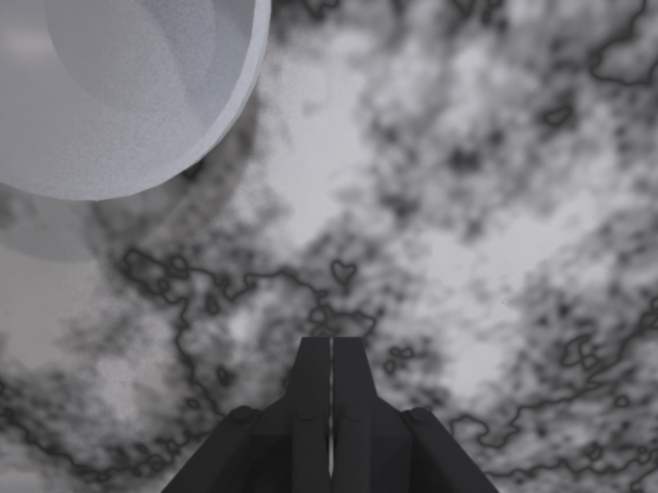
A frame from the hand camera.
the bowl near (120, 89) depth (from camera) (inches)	5
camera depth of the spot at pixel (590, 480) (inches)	7
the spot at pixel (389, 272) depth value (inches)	6
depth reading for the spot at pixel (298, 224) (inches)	6
